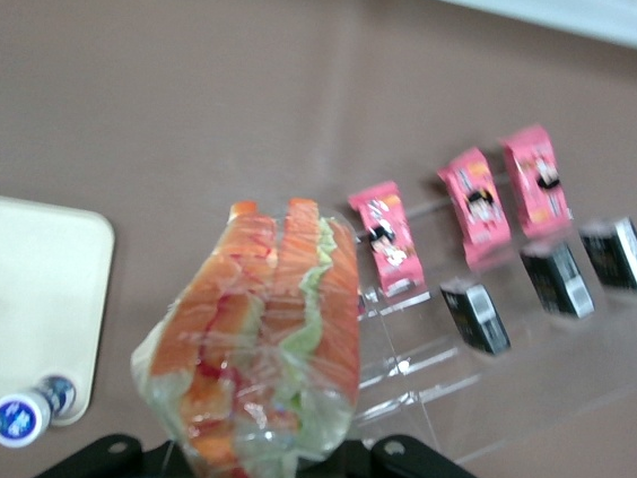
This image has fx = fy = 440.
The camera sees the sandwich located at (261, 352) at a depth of 95 mm.
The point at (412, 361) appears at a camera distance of 567 mm.
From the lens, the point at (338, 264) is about 132 mm away.
